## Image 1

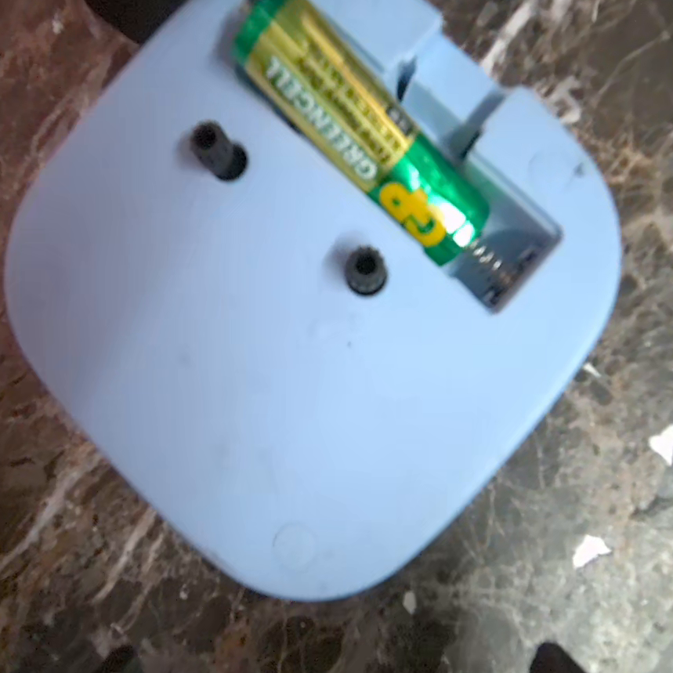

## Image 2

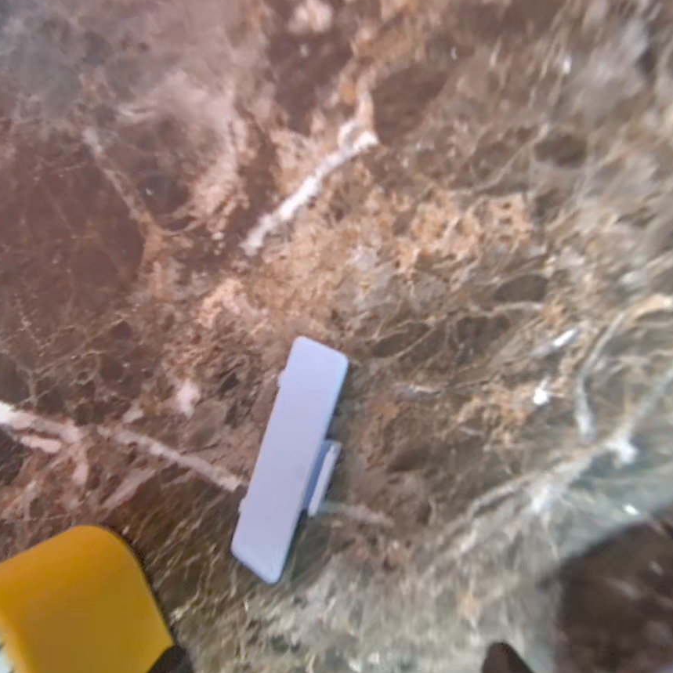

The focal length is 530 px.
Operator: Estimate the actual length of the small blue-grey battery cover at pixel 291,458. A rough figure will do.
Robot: 61 millimeters
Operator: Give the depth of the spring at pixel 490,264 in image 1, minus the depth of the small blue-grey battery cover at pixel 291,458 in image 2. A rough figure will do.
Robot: -54 millimeters
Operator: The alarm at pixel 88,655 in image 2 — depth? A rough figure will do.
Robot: 126 millimeters
